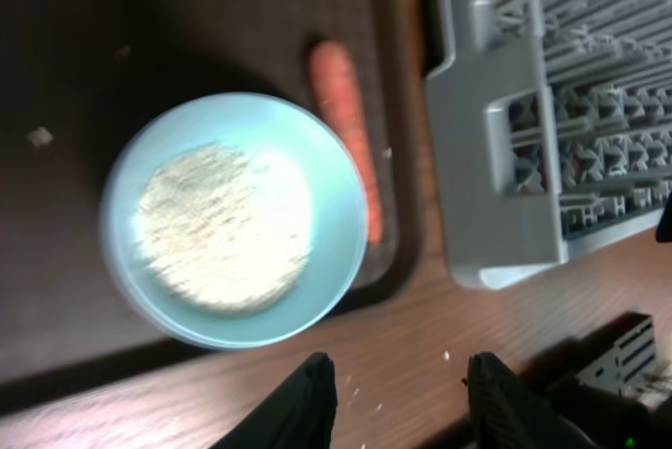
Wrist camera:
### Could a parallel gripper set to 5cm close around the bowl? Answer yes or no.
no

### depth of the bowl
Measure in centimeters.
21.1cm

